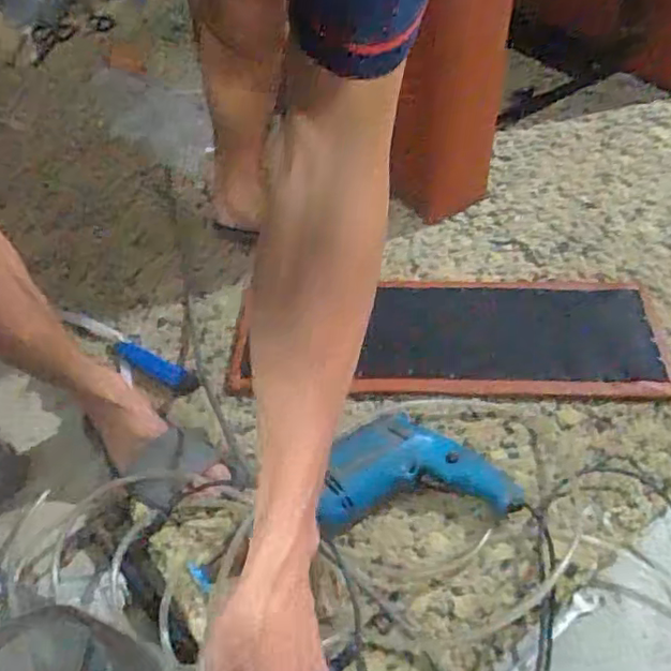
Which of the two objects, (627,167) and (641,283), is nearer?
(641,283)

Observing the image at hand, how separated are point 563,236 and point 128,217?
0.78 metres

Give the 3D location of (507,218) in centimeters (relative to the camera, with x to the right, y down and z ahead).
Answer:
(30.8, -21.0, 116.3)

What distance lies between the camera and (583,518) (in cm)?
74.4

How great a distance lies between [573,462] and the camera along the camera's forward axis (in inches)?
32.10

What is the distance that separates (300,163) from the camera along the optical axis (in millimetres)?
393

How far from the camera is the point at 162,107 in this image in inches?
51.86

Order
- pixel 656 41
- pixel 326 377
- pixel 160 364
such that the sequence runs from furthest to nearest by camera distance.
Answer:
pixel 656 41 > pixel 160 364 > pixel 326 377

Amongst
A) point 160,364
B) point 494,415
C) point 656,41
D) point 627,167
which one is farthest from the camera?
point 656,41

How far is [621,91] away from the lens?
4.650 ft

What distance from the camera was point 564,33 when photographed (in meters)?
1.48

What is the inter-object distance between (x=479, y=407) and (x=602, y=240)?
0.45m

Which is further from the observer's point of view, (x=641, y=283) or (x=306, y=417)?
(x=641, y=283)

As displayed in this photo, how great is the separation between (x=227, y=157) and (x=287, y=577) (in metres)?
0.73

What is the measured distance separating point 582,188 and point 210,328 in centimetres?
74.7

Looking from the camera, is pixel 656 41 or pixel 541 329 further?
pixel 656 41

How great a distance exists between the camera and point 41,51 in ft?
5.73

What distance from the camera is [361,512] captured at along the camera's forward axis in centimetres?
76.9

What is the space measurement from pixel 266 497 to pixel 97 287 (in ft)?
2.52

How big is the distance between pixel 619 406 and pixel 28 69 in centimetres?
166.2

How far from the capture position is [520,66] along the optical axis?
1461 millimetres

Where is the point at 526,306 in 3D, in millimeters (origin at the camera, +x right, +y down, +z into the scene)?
(299, -46, 1017)

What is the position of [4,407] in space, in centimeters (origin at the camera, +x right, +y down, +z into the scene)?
(-49.1, 10.8, 97.7)
